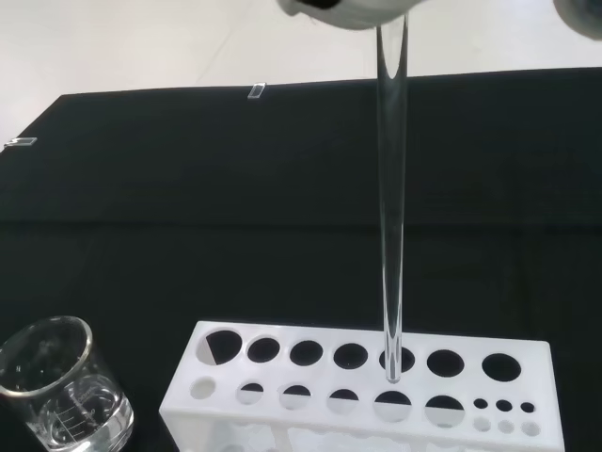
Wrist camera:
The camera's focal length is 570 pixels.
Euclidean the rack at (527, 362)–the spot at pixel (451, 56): 1.844 m
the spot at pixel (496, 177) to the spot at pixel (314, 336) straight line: 0.346 m
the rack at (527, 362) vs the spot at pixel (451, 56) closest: the rack at (527, 362)
